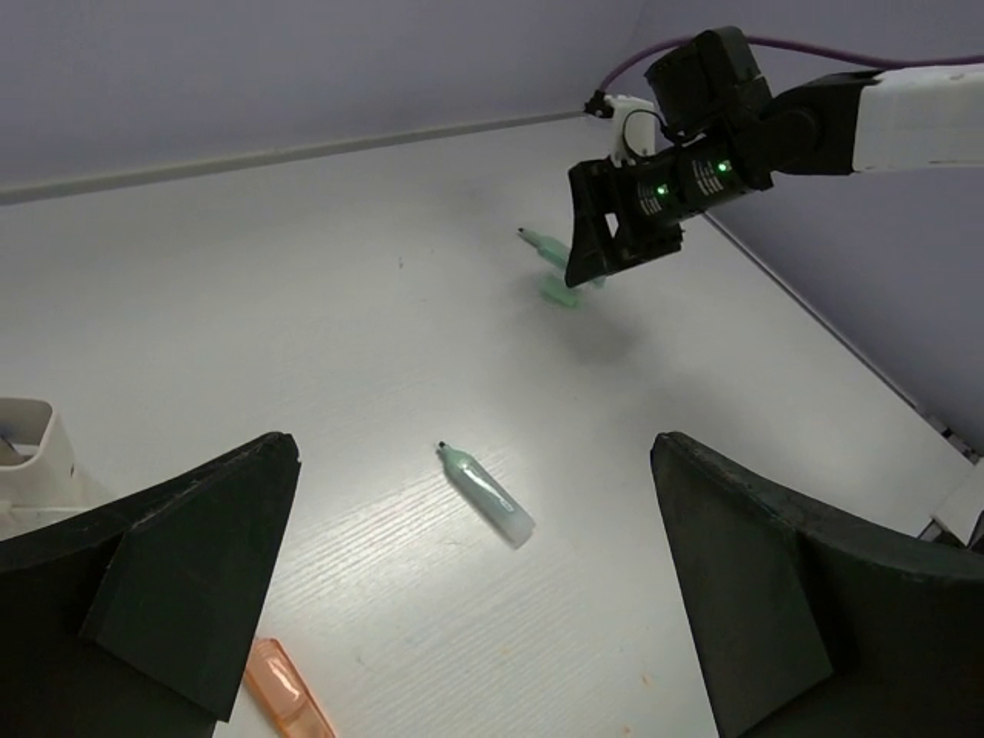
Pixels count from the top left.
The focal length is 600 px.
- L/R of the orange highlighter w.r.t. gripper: Left.
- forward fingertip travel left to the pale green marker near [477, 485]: 6 inches.
